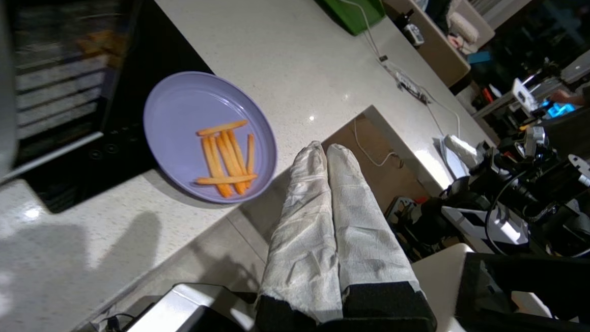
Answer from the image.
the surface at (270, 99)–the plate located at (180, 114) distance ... 20.7 centimetres
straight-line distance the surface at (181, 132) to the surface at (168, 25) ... 20.8 centimetres
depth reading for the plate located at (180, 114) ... 44.0 centimetres
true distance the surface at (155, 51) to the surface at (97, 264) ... 31.1 centimetres
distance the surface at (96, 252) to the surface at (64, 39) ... 21.0 centimetres
